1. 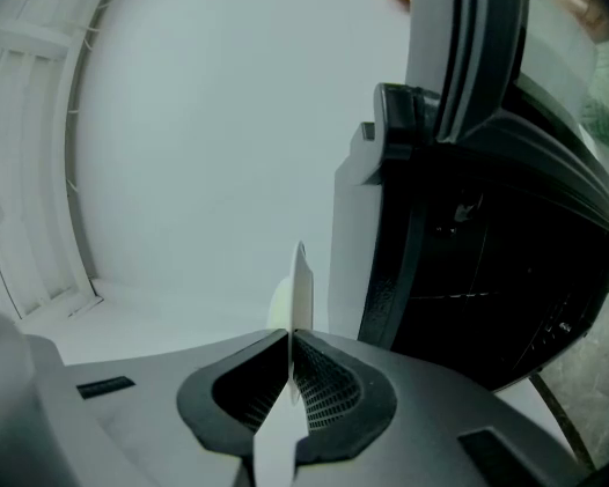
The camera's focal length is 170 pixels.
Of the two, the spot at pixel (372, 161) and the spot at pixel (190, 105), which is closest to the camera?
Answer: the spot at pixel (372, 161)
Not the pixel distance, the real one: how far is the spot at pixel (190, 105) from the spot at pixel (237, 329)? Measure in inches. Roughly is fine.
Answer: 41 inches
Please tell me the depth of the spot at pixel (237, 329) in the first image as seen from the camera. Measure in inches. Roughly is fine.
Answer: 31 inches
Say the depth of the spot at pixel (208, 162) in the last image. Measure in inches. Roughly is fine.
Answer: 24 inches
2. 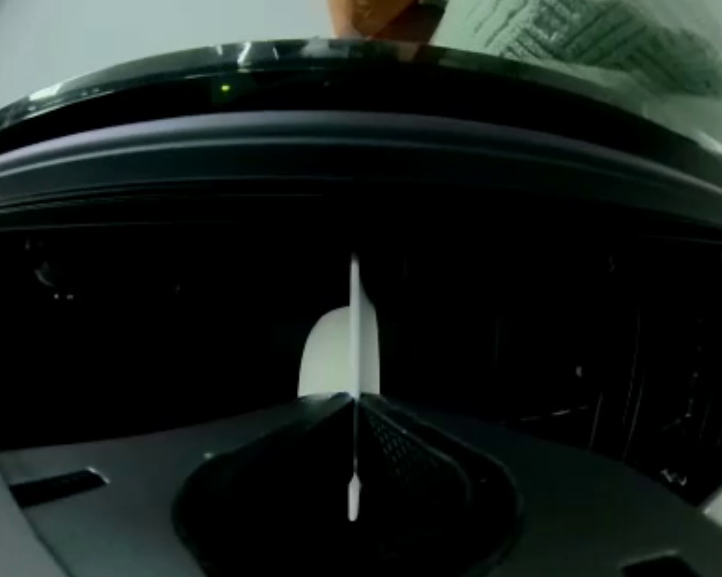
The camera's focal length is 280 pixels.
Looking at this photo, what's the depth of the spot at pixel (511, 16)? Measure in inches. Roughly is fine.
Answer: 7 inches
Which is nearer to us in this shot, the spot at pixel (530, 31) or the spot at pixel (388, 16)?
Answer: the spot at pixel (530, 31)
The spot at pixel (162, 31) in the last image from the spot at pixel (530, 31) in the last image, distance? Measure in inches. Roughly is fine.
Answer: 36 inches
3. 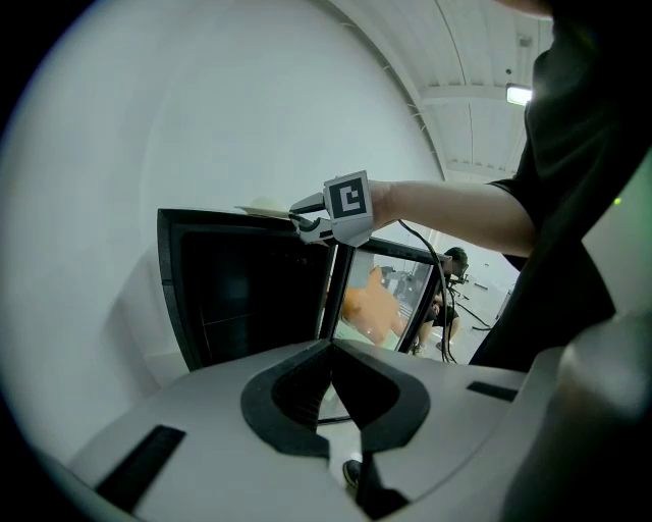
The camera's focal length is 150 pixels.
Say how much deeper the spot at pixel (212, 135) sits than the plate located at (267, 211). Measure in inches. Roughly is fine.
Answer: 7 inches
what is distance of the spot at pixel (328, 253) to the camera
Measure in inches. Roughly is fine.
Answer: 16 inches
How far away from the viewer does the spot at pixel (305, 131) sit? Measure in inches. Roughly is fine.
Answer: 29 inches
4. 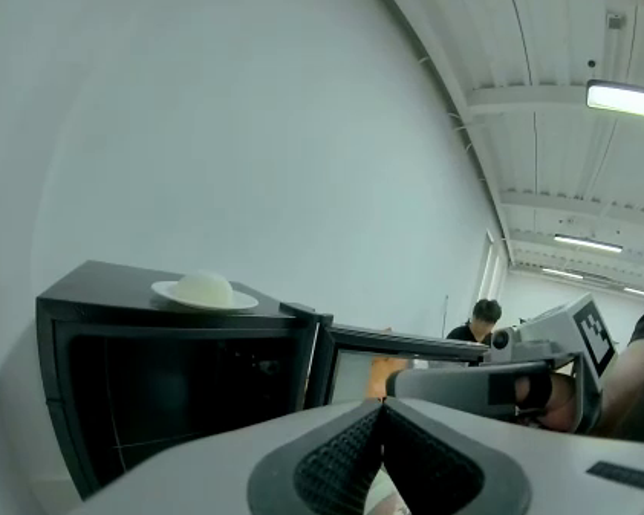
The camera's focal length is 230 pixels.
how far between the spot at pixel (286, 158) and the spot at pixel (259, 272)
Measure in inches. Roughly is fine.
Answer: 18 inches
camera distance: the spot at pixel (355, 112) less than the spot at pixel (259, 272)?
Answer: no
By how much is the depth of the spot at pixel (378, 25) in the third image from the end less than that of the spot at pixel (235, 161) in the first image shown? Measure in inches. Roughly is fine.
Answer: 12 inches
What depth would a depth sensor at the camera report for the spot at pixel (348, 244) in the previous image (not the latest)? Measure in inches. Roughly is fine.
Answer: 8 inches
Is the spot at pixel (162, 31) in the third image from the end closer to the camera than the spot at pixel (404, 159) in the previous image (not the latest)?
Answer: yes
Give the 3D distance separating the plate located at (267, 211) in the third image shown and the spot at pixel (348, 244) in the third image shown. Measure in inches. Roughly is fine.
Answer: 7 inches
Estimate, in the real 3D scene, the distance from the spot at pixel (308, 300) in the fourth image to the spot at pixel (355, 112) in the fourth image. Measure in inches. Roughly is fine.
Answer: 38 inches
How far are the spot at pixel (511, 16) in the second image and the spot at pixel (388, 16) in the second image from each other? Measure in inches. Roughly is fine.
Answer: 8 inches
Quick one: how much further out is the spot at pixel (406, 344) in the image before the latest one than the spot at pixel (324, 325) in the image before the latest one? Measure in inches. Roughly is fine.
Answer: 4 inches
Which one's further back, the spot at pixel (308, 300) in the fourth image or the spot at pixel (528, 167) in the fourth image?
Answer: the spot at pixel (528, 167) in the fourth image
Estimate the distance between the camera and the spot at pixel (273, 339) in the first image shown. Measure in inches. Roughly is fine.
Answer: 4 inches
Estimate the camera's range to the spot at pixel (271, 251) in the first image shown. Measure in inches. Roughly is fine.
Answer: 28 inches
